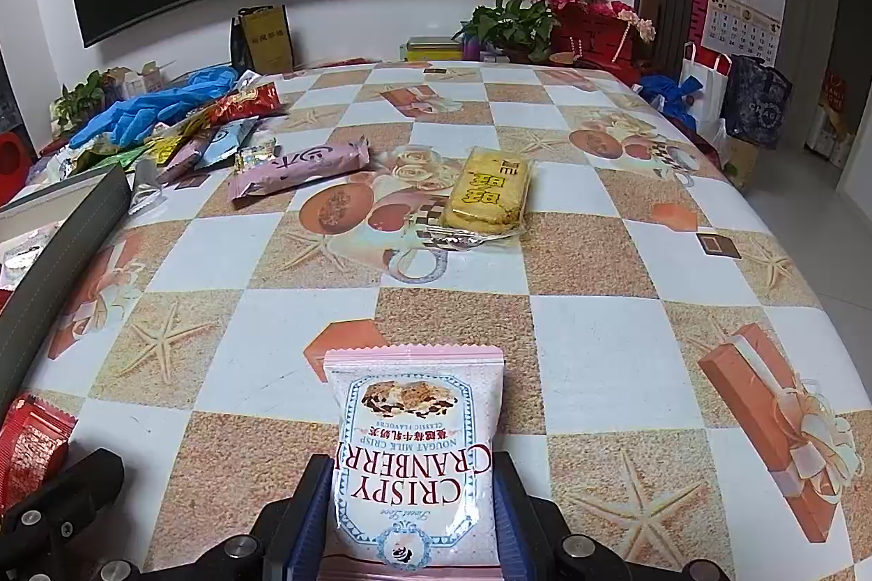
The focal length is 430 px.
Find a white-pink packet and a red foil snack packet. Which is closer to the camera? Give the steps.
White-pink packet: pixel (411, 515), depth ≈ 9.8 cm
Red foil snack packet: pixel (245, 103), depth ≈ 32.9 cm
Comparison: 9.8 < 32.9
Closer to the camera: white-pink packet
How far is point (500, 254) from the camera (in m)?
0.191
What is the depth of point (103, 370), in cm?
15.8
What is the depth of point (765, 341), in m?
0.148
